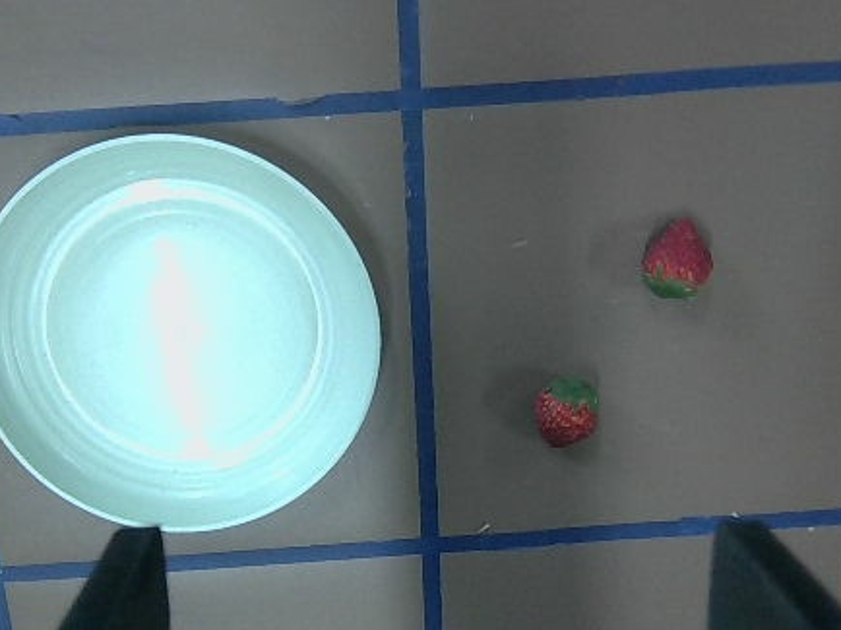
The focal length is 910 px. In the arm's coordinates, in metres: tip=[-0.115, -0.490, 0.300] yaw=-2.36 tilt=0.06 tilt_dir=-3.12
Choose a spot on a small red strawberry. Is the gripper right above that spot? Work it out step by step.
Small red strawberry: pixel (564, 408)
Spot straight below the gripper: (383, 254)
Gap right in the picture ~ 0.088 m
Gap up in the picture ~ -0.076 m
Picture right, in the arm's axes = (cos(yaw), sin(yaw)) = (cos(-2.36), sin(-2.36)) = (-0.710, -0.704)
Picture up, in the arm's axes = (-sin(yaw), cos(yaw)) = (0.704, -0.710)
Move = gap right * picture right + gap up * picture up = 0.088 * (-0.710, -0.704) + (-0.076) * (0.704, -0.710) = (-0.116, -0.008) m
New position = tip + move = (-0.115, -0.490) + (-0.116, -0.008) = (-0.231, -0.498) m
Distance to move = sqrt((-0.116)**2 + (-0.008)**2) = 0.116 m
Lined up (within 0.02 m)? 0.116 >= 0.02, so no
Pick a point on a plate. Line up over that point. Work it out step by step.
Plate: pixel (173, 346)
Spot straight below the gripper: (383, 254)
Gap right in the picture ~ -0.106 m
Gap up in the picture ~ -0.043 m
Picture right, in the arm's axes = (cos(yaw), sin(yaw)) = (cos(-2.36), sin(-2.36)) = (-0.710, -0.704)
Picture up, in the arm's axes = (-sin(yaw), cos(yaw)) = (0.704, -0.710)
Move = gap right * picture right + gap up * picture up = -0.106 * (-0.710, -0.704) + (-0.043) * (0.704, -0.710) = (0.045, 0.105) m
New position = tip + move = (-0.115, -0.490) + (0.045, 0.105) = (-0.070, -0.385) m
Distance to move = sqrt(0.045**2 + 0.105**2) = 0.114 m
Lined up already (within 0.02 m)? 0.114 >= 0.02, so no
